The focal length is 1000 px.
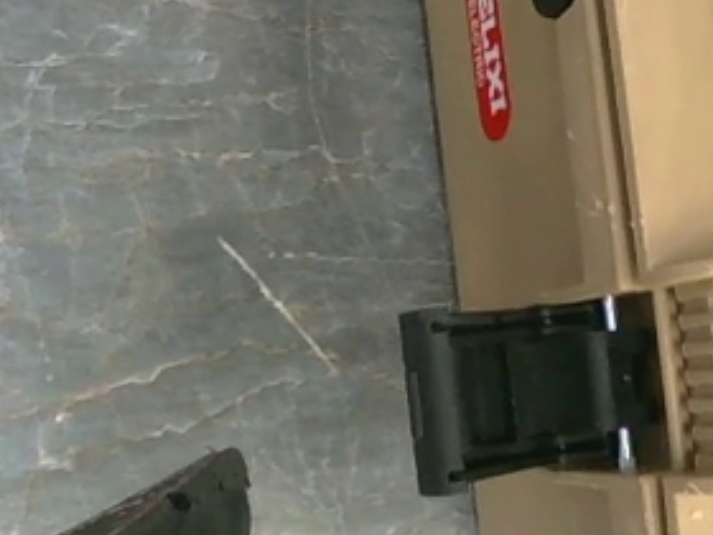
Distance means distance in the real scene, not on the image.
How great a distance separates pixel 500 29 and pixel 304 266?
0.399 feet

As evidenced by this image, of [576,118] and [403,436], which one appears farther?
[403,436]

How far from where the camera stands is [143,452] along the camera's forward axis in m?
0.383

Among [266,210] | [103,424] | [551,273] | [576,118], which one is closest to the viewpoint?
[576,118]

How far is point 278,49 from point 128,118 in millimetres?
67

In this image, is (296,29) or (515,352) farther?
(296,29)

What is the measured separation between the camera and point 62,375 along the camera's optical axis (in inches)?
14.88

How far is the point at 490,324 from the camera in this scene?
0.285 metres

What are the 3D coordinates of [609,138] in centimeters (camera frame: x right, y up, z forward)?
(6.8, 3.5, 26.6)

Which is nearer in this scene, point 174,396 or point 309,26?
point 174,396

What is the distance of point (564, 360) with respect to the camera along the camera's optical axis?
0.290 meters

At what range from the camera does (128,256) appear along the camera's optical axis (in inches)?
15.41

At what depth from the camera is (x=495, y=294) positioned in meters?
0.388

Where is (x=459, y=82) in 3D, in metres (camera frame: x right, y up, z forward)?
(0.042, 0.074, 0.407)

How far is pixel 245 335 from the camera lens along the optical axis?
40.2 cm

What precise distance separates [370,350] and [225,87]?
0.387 feet

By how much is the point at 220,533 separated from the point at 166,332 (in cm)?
25.8

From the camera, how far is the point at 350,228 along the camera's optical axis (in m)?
0.423

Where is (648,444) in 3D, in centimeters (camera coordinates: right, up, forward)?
(8.4, -5.1, 27.8)

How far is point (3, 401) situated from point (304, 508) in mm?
115

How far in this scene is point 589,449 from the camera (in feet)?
0.930

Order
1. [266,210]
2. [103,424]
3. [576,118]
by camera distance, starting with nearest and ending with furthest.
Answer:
1. [576,118]
2. [103,424]
3. [266,210]

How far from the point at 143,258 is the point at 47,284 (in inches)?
1.35
